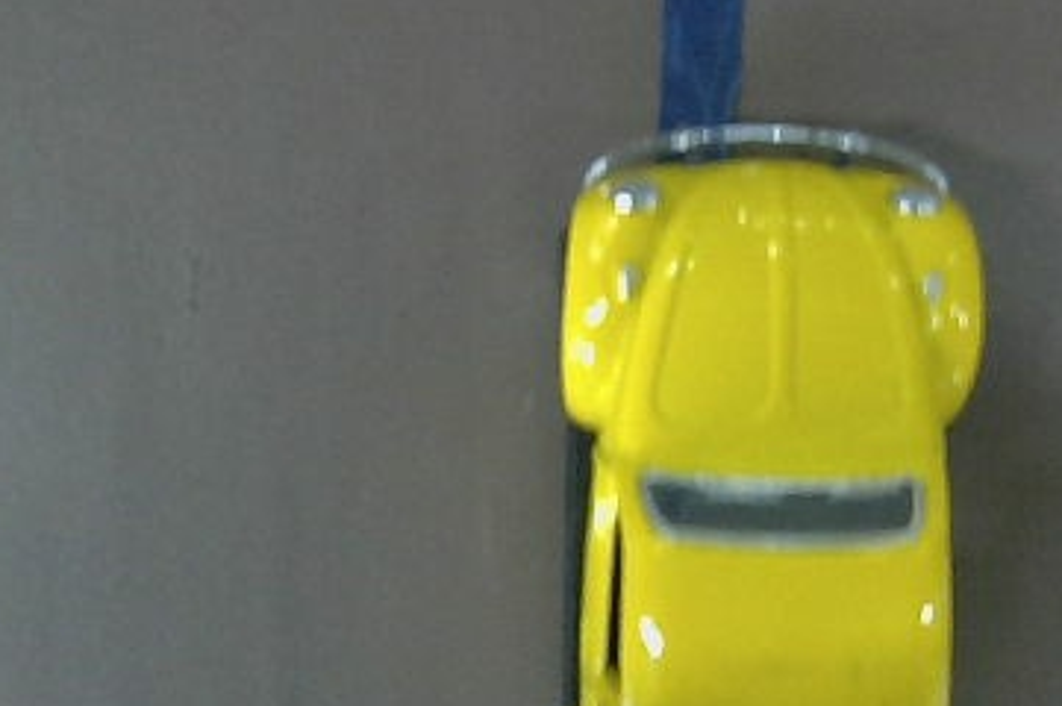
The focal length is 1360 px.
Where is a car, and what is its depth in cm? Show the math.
Pixel: (769, 595)
Edge pixels: (581, 576), (951, 576)
Span in pixels = 951 − 581 = 370 px
Physical span ≈ 4.0 cm
Distance from the camera = focal length × physical span / span in pixels = 1360 × 4.0 / 370 = 14.7 cm
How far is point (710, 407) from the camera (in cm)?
14.2
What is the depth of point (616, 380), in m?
0.147
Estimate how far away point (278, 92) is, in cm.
16.8
